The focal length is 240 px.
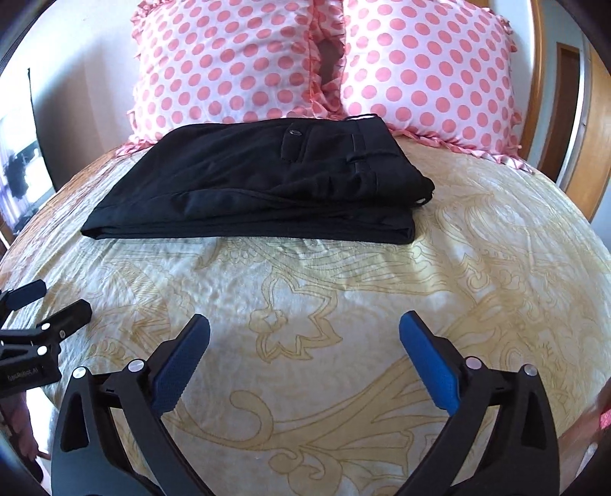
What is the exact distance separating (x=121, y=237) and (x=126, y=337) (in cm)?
11.0

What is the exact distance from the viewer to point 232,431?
80 mm

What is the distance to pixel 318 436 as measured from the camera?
0.08m

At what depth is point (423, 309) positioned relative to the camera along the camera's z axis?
126 millimetres

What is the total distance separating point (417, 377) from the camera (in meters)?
0.10

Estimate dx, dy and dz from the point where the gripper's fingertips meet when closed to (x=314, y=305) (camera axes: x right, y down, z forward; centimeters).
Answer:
(0.4, -0.4, 0.4)

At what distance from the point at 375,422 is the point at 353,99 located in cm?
44.9

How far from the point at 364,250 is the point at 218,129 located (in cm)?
27.5

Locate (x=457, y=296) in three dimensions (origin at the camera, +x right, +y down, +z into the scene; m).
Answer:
(0.098, 0.031, 0.127)

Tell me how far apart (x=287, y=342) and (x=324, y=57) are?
52.4 cm

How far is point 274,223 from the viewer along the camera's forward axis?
6.42 inches

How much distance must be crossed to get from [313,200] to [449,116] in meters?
0.35

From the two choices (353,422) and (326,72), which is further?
(326,72)

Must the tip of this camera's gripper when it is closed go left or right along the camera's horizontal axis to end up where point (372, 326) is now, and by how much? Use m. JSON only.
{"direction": "right", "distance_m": 0.035}

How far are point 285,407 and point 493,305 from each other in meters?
0.14

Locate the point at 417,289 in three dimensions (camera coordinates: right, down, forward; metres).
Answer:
(0.071, 0.026, 0.136)

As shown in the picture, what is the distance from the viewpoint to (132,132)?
1.661ft

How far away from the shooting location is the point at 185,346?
0.08 m

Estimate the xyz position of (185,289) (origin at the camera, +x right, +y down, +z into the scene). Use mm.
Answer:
(-78, 27, 137)

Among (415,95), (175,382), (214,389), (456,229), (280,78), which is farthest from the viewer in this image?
(280,78)

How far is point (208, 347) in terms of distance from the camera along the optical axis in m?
0.11

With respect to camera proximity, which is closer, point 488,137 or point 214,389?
point 214,389

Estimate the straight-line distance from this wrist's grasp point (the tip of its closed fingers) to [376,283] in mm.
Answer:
47

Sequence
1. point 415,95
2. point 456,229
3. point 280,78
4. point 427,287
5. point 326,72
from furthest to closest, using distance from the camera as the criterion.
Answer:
1. point 326,72
2. point 280,78
3. point 415,95
4. point 456,229
5. point 427,287

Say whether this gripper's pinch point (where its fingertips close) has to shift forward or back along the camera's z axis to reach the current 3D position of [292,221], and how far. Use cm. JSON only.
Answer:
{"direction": "forward", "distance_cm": 3.3}

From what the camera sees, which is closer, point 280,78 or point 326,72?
point 280,78

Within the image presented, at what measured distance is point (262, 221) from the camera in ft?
0.52
